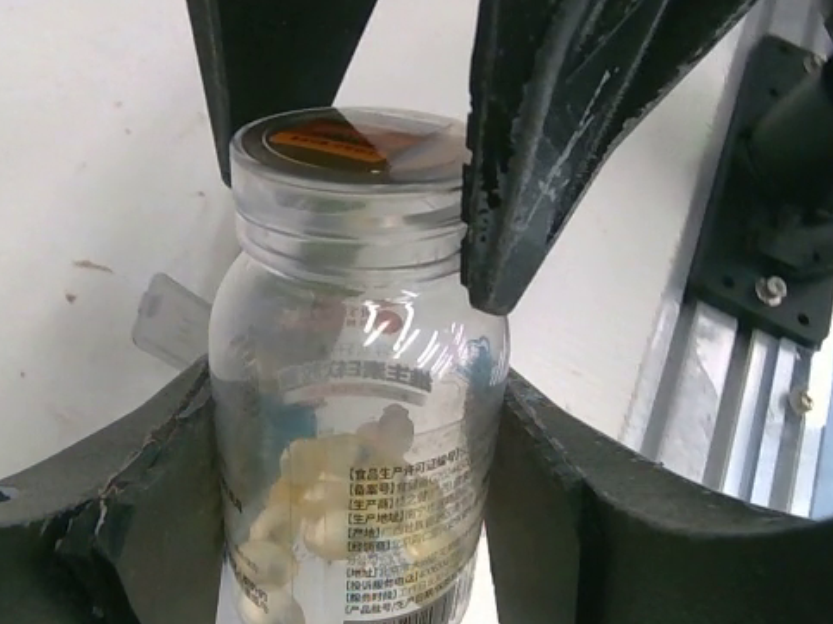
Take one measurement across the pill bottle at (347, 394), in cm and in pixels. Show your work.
Physical size: about 4.6 cm
Endpoints: (214, 394), (502, 394)
Size in the image = 502 - 214 = 288 px
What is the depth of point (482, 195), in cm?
8.2
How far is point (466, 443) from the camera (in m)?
0.104
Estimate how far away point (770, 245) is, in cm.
33.2
